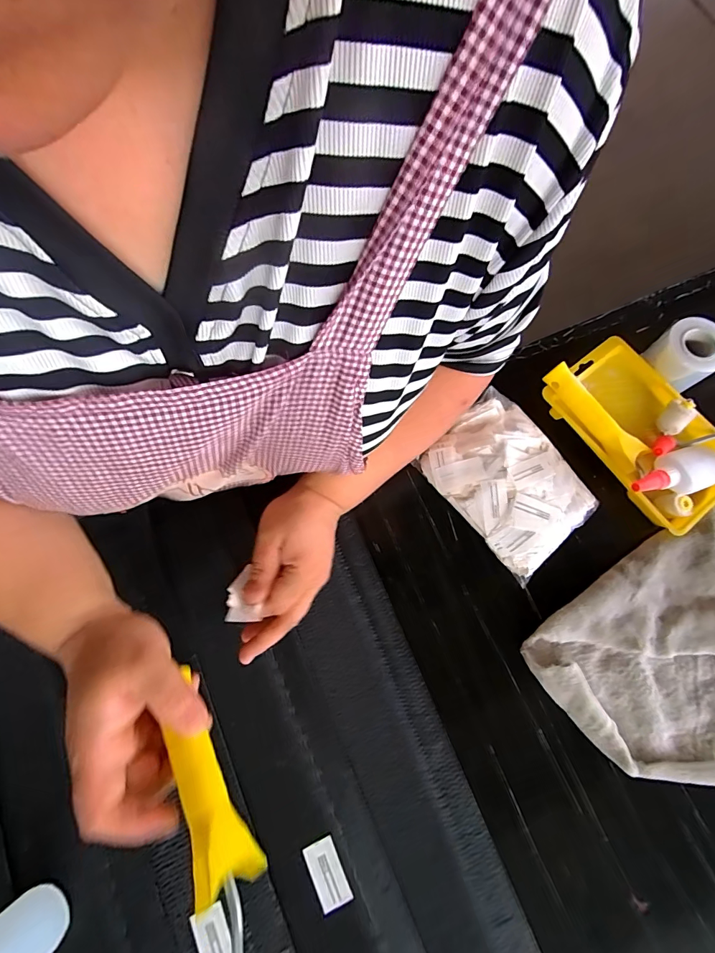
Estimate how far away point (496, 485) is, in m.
0.405
